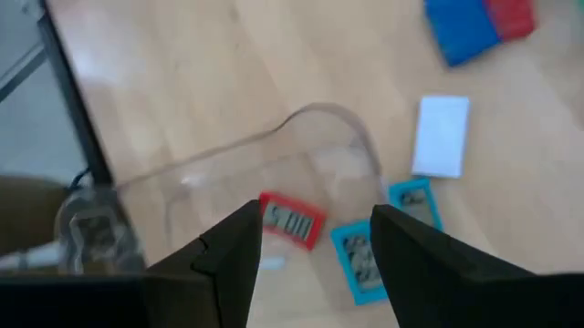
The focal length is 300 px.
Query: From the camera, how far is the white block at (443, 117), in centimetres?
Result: 22.4
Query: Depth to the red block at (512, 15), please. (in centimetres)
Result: 21.8
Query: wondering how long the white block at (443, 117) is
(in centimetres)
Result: 6.1
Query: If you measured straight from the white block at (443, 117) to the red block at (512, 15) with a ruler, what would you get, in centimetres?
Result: 9.0
